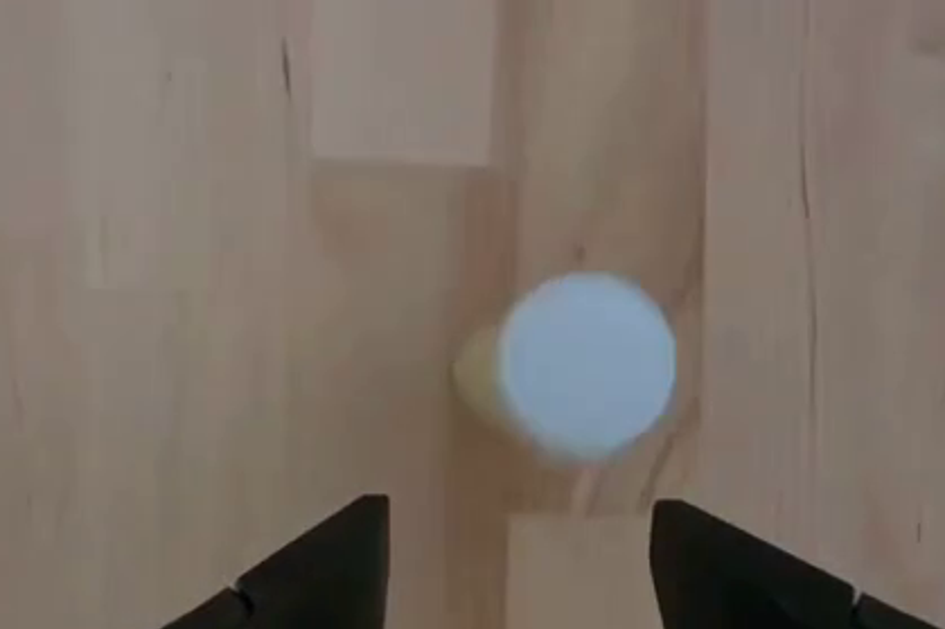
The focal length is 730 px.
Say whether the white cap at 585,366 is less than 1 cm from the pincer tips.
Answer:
nope
